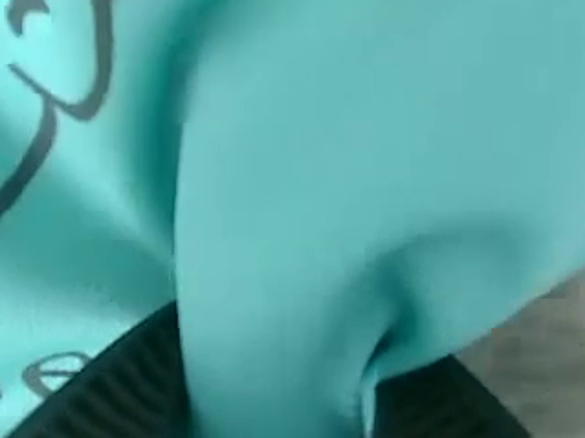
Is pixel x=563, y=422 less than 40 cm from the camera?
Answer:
yes
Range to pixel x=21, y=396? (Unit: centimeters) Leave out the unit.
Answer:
15.5
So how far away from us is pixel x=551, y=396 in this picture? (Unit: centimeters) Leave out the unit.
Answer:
15.7
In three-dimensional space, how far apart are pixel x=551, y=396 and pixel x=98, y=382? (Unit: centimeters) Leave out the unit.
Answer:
8.9
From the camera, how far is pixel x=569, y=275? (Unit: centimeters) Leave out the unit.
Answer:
14.5
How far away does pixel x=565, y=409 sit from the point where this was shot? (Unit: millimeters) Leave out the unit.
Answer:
158
